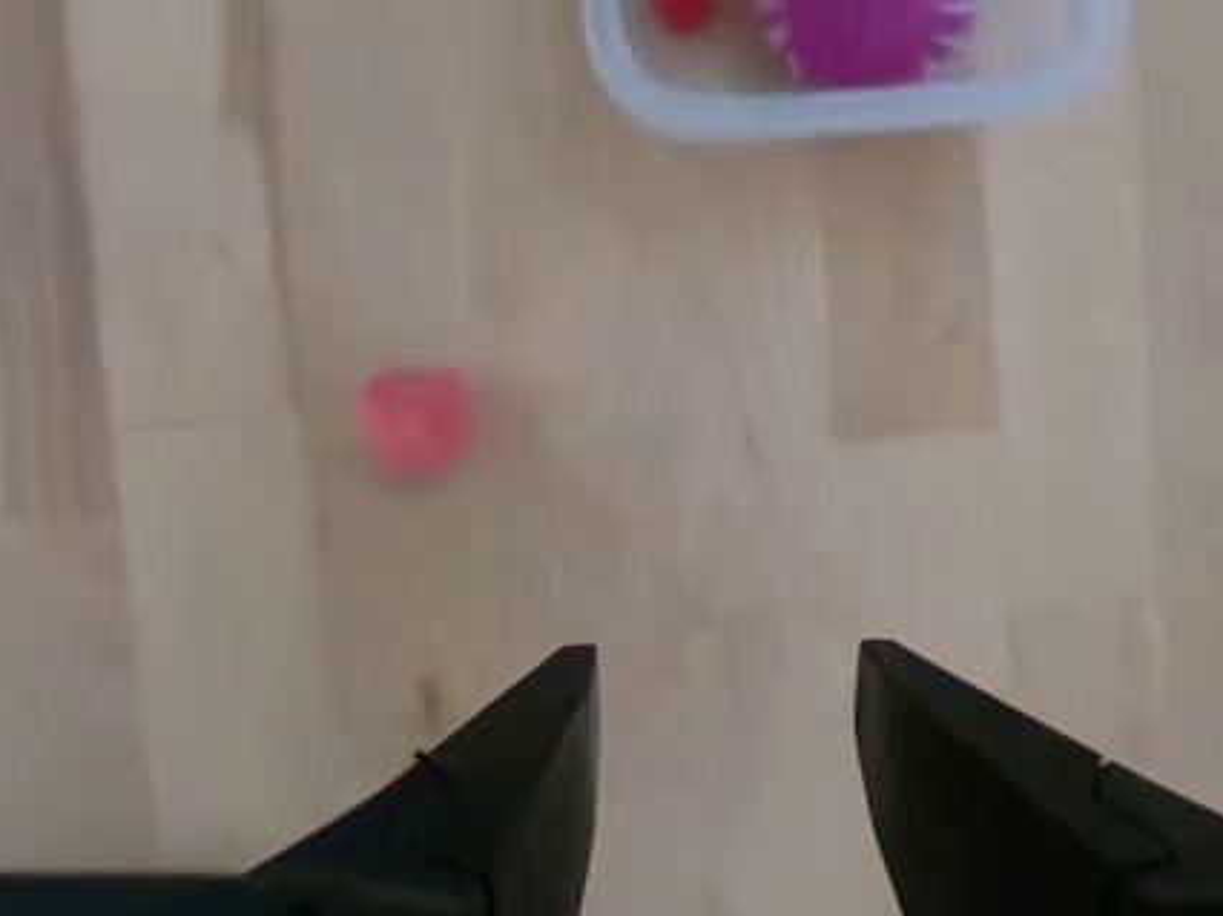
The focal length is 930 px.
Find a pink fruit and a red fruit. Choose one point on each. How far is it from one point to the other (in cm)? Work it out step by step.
Pink fruit: pixel (851, 41), depth ≈ 21.3 cm
Red fruit: pixel (417, 400), depth ≈ 23.9 cm
Offset across the image ≈ 13.3 cm
Depth offset = 23.9 − 21.3 = 2.6 cm
Straight-line distance = √(offset across the image² + depth offset²) = √(13.3² + 2.6²) = 13.6 cm
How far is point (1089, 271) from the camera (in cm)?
26.0
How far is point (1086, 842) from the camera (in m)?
0.061
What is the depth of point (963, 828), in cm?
7.7
